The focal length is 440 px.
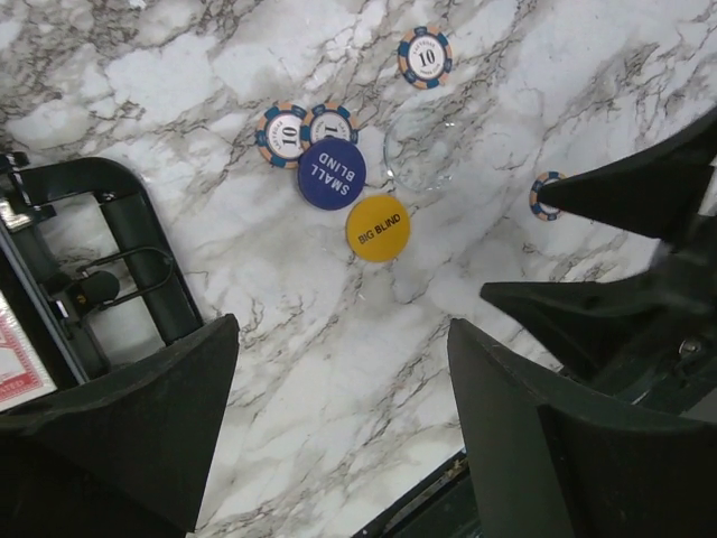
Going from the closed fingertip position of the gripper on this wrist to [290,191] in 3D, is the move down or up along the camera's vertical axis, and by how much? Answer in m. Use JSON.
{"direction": "up", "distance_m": 0.074}

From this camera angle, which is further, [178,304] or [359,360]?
[359,360]

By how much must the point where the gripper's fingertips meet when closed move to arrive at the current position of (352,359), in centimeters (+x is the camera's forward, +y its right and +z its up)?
(18.2, -0.1, -4.5)

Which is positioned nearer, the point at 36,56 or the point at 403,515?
the point at 36,56

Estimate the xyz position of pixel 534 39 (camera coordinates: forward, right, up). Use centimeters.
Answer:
(32.6, 13.0, 17.6)

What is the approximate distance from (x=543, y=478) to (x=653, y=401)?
474 mm

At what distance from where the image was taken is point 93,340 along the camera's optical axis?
0.830 ft

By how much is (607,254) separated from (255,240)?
309 mm

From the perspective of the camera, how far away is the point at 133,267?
0.816ft

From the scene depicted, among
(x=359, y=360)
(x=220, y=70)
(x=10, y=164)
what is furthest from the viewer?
(x=359, y=360)

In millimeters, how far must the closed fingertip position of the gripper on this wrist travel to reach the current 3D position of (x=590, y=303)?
126

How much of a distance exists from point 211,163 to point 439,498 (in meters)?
0.336

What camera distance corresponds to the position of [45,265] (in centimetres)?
22.4

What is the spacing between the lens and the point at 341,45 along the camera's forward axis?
0.928 feet

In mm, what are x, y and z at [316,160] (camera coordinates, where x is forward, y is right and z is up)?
(283, -29, 73)

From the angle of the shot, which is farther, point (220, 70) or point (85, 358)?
point (220, 70)

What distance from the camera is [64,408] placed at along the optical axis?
74 millimetres

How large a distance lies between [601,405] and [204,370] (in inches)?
3.71

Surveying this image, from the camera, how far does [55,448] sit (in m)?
0.061

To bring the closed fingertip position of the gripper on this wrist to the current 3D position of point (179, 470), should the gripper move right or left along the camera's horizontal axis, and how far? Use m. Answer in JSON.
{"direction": "left", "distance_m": 0.036}

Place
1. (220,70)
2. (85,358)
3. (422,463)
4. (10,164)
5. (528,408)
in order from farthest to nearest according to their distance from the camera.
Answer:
(422,463) → (220,70) → (85,358) → (10,164) → (528,408)

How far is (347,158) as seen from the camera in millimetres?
292

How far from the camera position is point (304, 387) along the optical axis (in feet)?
1.062

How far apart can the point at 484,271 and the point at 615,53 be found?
0.678 feet

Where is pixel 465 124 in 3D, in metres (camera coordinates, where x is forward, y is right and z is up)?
(0.322, 0.077, 0.110)

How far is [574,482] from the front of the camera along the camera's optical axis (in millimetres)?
63

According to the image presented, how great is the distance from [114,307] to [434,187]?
227mm
